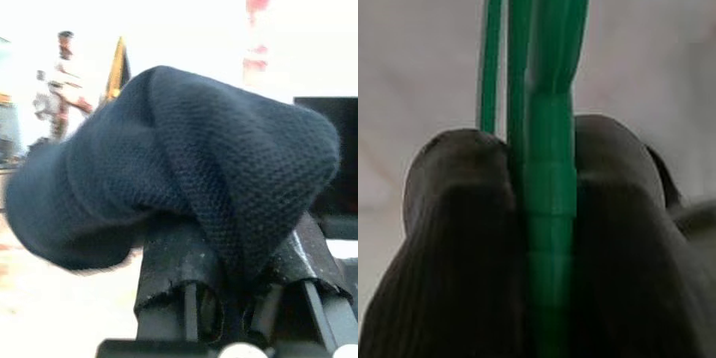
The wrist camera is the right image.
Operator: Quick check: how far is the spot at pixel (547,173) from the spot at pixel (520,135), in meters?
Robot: That's roughly 0.006 meters.
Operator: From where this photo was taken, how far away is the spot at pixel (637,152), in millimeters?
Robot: Approximately 83 millimeters.
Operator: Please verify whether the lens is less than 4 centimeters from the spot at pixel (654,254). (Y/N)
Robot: N
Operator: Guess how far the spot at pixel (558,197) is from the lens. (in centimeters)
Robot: The camera is 7.1 centimeters from the spot at pixel (558,197).
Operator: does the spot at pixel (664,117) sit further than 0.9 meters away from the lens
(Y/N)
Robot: N
